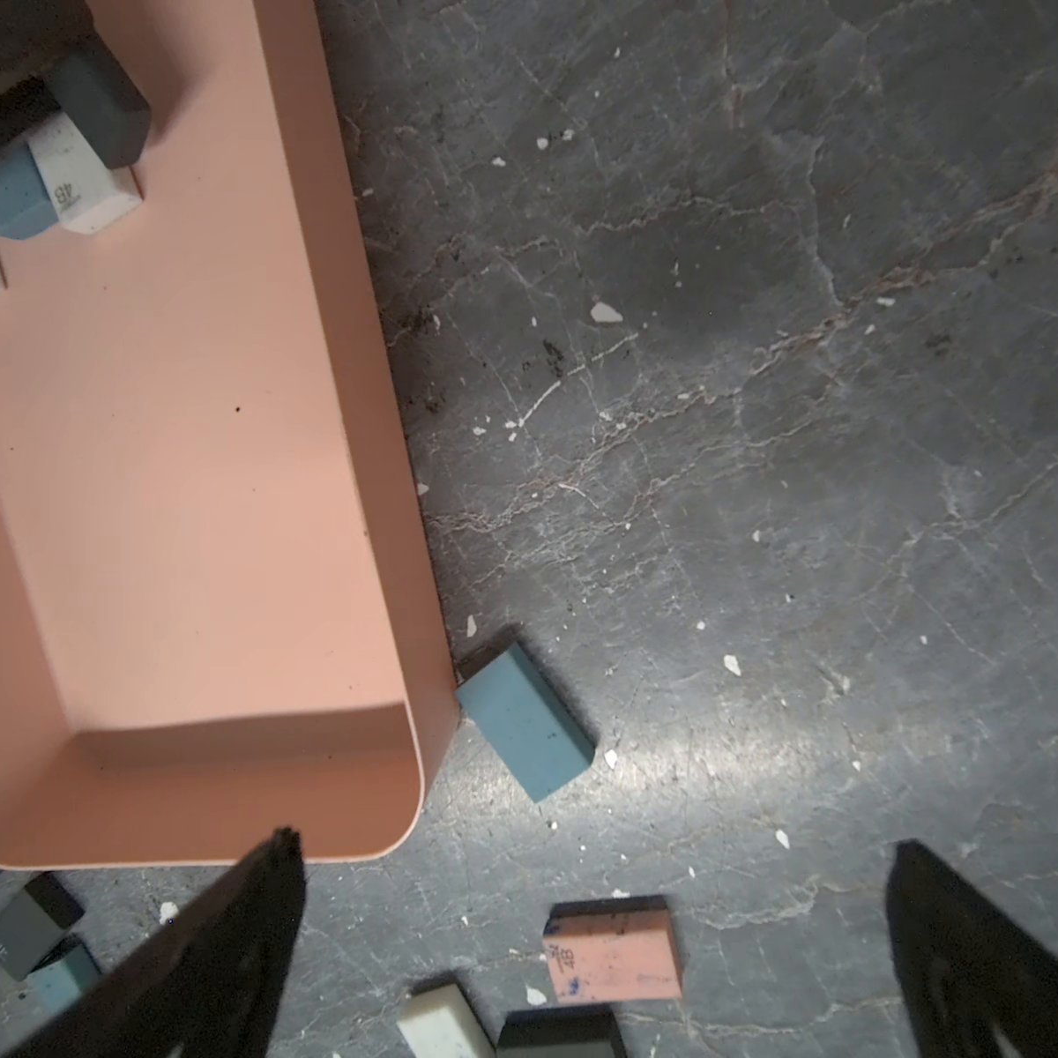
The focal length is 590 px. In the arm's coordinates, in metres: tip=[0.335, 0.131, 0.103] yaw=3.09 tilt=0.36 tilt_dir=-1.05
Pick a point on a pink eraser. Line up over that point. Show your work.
Pink eraser: at (615, 952)
Spot straight below the gripper: (668, 650)
Offset right in the image ≈ -0.014 m
Offset up in the image ≈ -0.099 m
Image right, in the arm's axes = (cos(yaw), sin(yaw)) = (cos(3.09), sin(3.09)) = (-0.999, 0.052)
Image up, in the arm's axes = (-sin(yaw), cos(yaw)) = (-0.052, -0.999)
Move = offset right × image right + offset up × image up = -0.014 × (-0.999, 0.052) + (-0.099) × (-0.052, -0.999) = (0.019, 0.098) m
New position = tip + move = (0.335, 0.131) + (0.019, 0.098) = (0.354, 0.229) m
Length of the move = √(0.019² + 0.098²) = 0.100 m
Lined up before the move (within 0.02 m)? 0.100 ≥ 0.02, so no
